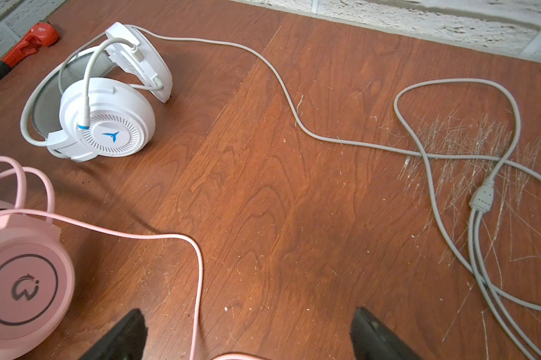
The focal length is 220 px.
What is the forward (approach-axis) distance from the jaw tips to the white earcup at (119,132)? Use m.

0.207m

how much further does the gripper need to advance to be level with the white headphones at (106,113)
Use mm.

193mm

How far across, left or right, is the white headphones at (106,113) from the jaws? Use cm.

14.9cm to the left

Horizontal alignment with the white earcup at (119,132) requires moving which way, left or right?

left

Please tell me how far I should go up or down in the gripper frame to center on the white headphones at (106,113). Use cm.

5.1cm up

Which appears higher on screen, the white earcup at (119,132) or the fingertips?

the white earcup at (119,132)

